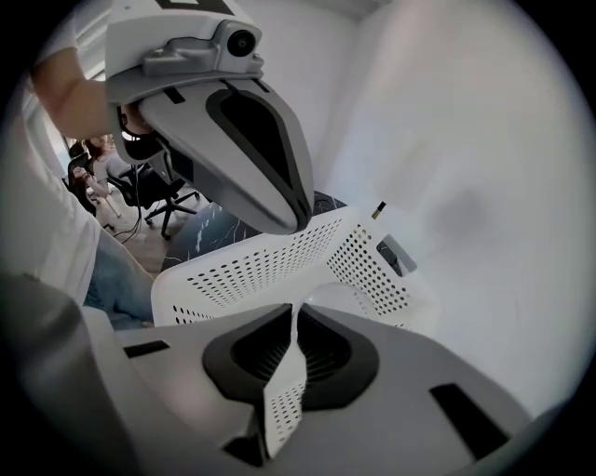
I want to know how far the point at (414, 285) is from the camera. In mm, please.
205
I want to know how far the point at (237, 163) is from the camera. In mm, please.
66
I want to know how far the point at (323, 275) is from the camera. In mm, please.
380
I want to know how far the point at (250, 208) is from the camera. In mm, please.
74
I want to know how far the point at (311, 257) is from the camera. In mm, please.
335
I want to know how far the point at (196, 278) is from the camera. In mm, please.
161
